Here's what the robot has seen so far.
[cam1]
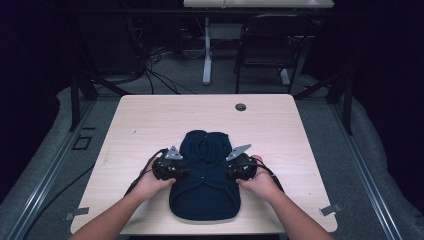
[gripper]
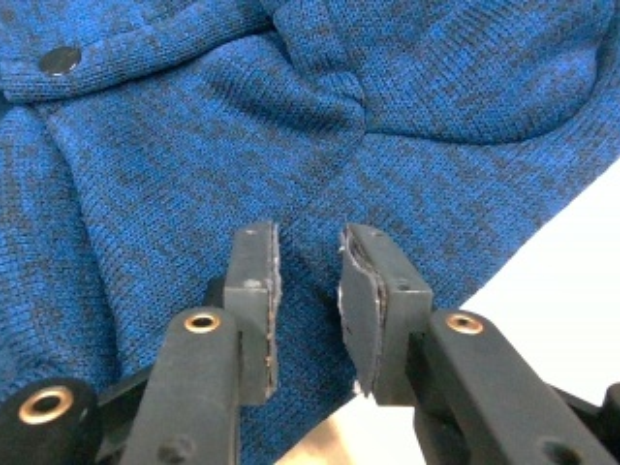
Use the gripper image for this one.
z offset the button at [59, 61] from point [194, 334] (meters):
0.036
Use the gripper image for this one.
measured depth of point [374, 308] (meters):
0.073
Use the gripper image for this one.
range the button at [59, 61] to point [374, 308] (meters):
0.096
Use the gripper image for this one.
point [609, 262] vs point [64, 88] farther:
point [609, 262]
